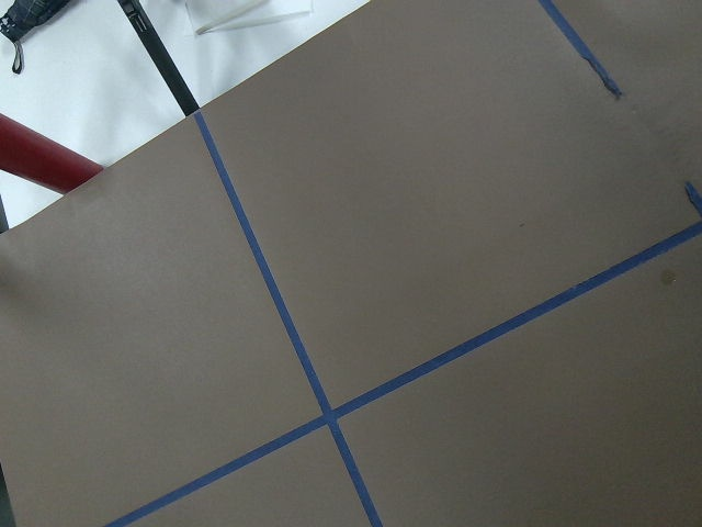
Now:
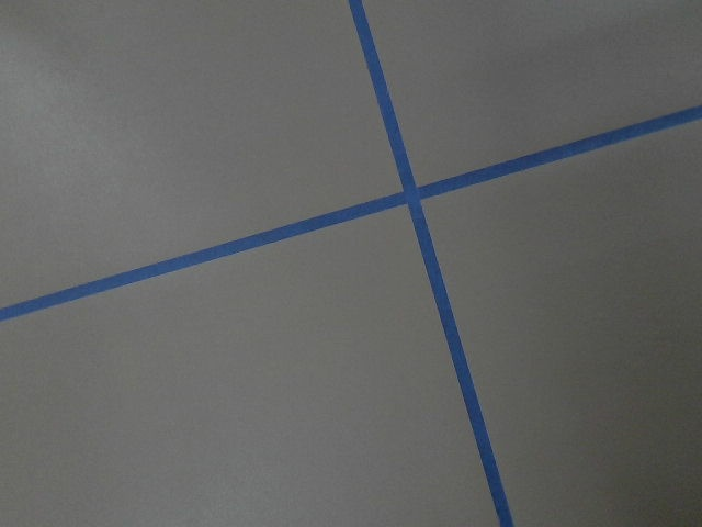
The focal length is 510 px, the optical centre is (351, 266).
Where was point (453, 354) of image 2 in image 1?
out of view
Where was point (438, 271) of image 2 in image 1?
[359, 475]
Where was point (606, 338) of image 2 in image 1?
[499, 515]
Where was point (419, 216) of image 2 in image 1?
[338, 433]
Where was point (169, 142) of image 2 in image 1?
[162, 403]
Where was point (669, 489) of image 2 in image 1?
out of view
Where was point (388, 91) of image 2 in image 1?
[302, 342]
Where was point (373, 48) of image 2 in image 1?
[287, 313]
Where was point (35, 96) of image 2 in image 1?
[76, 384]
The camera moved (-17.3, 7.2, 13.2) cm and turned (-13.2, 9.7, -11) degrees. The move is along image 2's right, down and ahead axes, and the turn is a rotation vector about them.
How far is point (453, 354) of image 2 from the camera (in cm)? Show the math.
In image 1: out of view, so can't triangulate
Estimated depth: about 38.8 cm
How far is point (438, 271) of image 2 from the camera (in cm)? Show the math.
In image 1: (359, 475)
Lens distortion: small
With the camera's turn undone = (359, 475) rotated by (13.2, -9.7, 11) degrees = (247, 340)
Shift in x = 247 - 438 = -191 px
Pixels from centre = 247 - 351 = -104 px
Depth = (focal length * move right - pixels from centre * move ahead) / shift = (510 * (-17.3) - (-104) * 13.2) / (-191) = (-8823 - (-1372.8)) / (-191) = -7450.2 / (-191) = 39.0 cm
